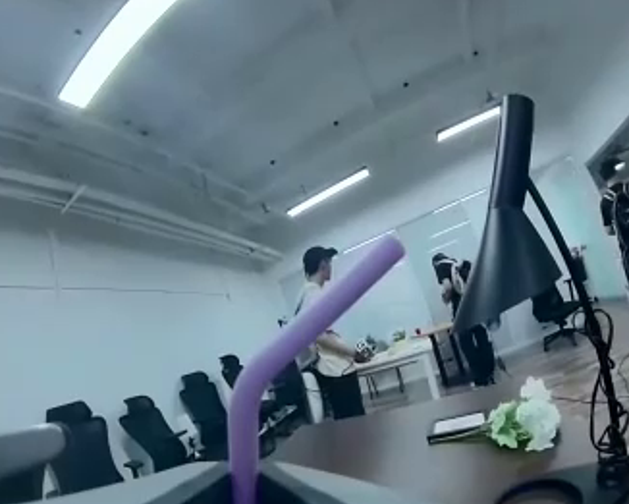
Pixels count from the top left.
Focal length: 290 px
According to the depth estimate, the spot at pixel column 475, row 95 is 4.2 metres from the camera.
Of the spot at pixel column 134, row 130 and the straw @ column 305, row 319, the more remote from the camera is the spot at pixel column 134, row 130.
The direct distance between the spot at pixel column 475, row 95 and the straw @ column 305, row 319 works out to 5.3 metres.
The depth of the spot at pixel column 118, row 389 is 2.0 metres.
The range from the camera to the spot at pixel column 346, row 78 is 3.4 metres.
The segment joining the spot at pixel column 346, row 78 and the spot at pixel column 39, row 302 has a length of 3.9 metres.
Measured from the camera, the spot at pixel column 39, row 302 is 1.7 metres away.
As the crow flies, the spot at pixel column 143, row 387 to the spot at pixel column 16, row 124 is 2.6 metres.
